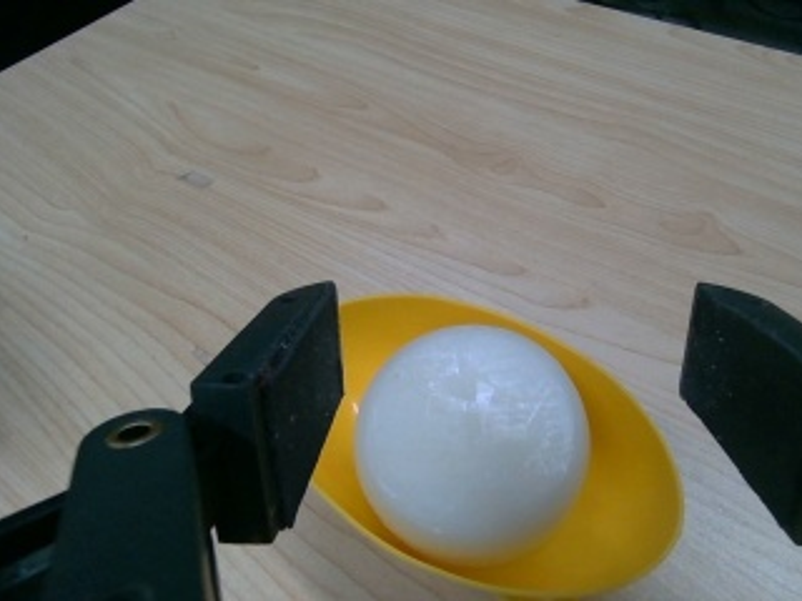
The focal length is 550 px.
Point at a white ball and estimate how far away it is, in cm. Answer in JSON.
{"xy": [469, 431], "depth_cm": 14.2}
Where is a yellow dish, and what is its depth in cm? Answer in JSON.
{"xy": [615, 537], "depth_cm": 14.5}
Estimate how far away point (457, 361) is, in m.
0.154
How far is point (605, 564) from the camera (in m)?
0.139
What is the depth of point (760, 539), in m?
0.181
